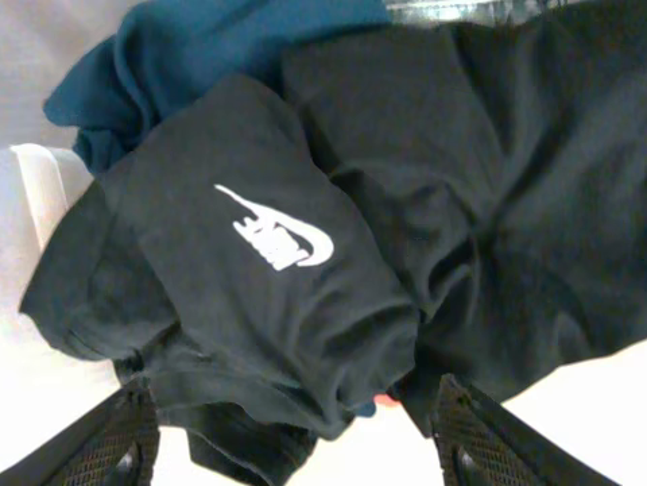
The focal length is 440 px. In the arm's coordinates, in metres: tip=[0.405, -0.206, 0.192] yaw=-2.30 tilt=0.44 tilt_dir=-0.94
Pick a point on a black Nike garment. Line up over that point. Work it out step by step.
Black Nike garment: pixel (267, 324)
Spot straight below the gripper: (277, 323)
Gap right in the picture ≈ -0.004 m
Gap up in the picture ≈ -0.001 m
Picture right, in the arm's axes = (cos(yaw), sin(yaw)) = (cos(-2.30), sin(-2.30)) = (-0.666, -0.746)
Picture up, in the arm's axes = (-sin(yaw), cos(yaw)) = (0.746, -0.666)
Move = gap right × picture right + gap up × picture up = -0.004 × (-0.666, -0.746) + (-0.001) × (0.746, -0.666) = (0.002, 0.004) m
New position = tip + move = (0.405, -0.206) + (0.002, 0.004) = (0.407, -0.202) m
Distance to move = √(0.002² + 0.004²) = 0.004 m
Lined up before the move (within 0.02 m)? 0.004 < 0.02, so yes
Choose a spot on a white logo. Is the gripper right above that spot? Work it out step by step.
White logo: pixel (264, 234)
Spot straight below the gripper: (277, 323)
Gap right in the picture ≈ -0.006 m
Gap up in the picture ≈ 0.035 m
Picture right, in the arm's axes = (cos(yaw), sin(yaw)) = (cos(-2.30), sin(-2.30)) = (-0.666, -0.746)
Picture up, in the arm's axes = (-sin(yaw), cos(yaw)) = (0.746, -0.666)
Move = gap right × picture right + gap up × picture up = -0.006 × (-0.666, -0.746) + 0.035 × (0.746, -0.666) = (0.030, -0.019) m
New position = tip + move = (0.405, -0.206) + (0.030, -0.019) = (0.435, -0.225) m
Distance to move = √(0.030² + (-0.019)²) = 0.036 m
Lined up (within 0.02 m)? 0.036 ≥ 0.02, so no
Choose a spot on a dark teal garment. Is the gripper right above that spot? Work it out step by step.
Dark teal garment: pixel (183, 42)
Spot straight below the gripper: (277, 323)
Gap right in the picture ≈ -0.047 m
Gap up in the picture ≈ 0.131 m
Picture right, in the arm's axes = (cos(yaw), sin(yaw)) = (cos(-2.30), sin(-2.30)) = (-0.666, -0.746)
Picture up, in the arm's axes = (-sin(yaw), cos(yaw)) = (0.746, -0.666)
Move = gap right × picture right + gap up × picture up = -0.047 × (-0.666, -0.746) + 0.131 × (0.746, -0.666) = (0.129, -0.052) m
New position = tip + move = (0.405, -0.206) + (0.129, -0.052) = (0.534, -0.258) m
Distance to move = √(0.129² + (-0.052)²) = 0.139 m
Lined up (within 0.02 m)? 0.139 ≥ 0.02, so no
